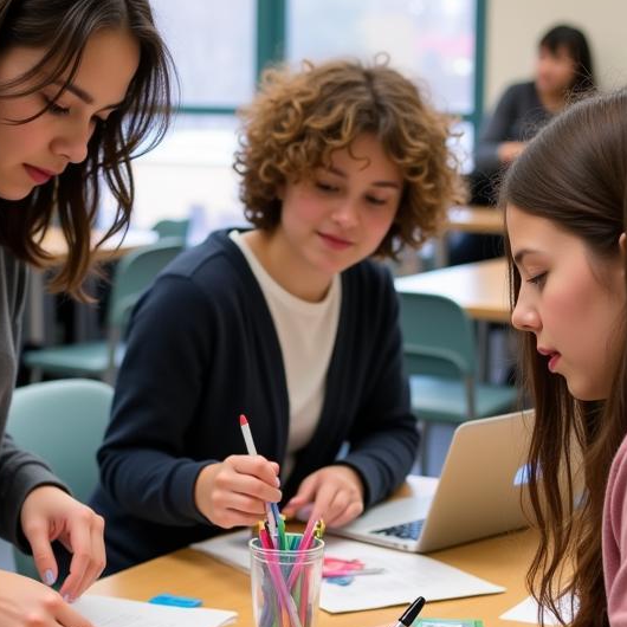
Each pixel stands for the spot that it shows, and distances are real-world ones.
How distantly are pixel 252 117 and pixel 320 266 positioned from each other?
273 millimetres

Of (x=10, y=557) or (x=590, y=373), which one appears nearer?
(x=590, y=373)

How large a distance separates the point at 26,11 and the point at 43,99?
9 centimetres

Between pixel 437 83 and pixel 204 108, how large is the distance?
1349 millimetres

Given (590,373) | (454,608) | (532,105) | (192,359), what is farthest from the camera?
(532,105)

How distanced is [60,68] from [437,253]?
504 cm

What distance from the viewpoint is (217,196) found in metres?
8.32

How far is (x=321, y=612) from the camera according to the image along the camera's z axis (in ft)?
5.34

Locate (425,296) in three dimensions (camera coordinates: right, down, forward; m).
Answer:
(0.30, -0.05, 3.96)

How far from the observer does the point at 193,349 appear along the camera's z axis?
2038 mm

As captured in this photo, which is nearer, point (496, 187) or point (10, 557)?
point (496, 187)

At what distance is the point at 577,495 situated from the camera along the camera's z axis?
2.04 metres

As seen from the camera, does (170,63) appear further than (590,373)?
Yes

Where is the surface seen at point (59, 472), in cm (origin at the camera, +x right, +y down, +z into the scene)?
(-38, 24, 222)

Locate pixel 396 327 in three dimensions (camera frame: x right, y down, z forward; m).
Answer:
(0.13, 0.02, 2.32)

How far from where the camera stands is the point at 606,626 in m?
1.32

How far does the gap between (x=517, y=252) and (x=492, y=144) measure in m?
5.94

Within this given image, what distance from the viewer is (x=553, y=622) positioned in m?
1.61

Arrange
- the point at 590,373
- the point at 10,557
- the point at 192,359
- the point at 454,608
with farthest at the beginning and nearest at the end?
1. the point at 10,557
2. the point at 192,359
3. the point at 454,608
4. the point at 590,373

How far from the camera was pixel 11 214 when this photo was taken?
171 cm

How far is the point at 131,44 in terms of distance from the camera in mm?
1581

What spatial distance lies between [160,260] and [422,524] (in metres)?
2.90

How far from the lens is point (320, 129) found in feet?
6.99
